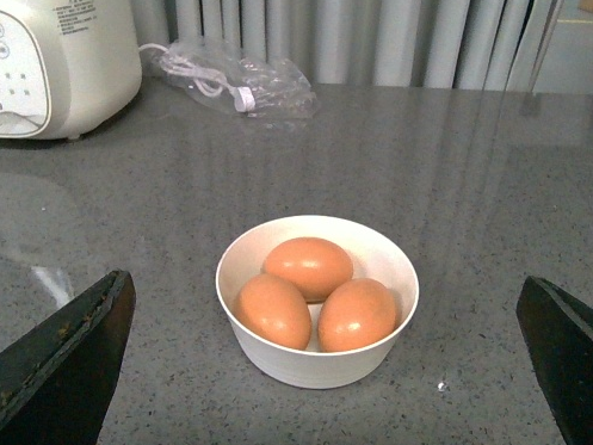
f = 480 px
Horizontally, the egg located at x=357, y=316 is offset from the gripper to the right.
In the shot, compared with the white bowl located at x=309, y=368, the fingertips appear higher.
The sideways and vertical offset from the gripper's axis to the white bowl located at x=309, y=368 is 0.7 cm to the right and 14.0 cm down.
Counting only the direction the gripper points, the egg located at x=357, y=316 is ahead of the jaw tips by 10.8 cm.
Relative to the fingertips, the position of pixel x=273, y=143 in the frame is higher.
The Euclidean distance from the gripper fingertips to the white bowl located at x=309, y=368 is 16.8 cm.
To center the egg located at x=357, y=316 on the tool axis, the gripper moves 3.3 cm to the right and 11.9 cm down.
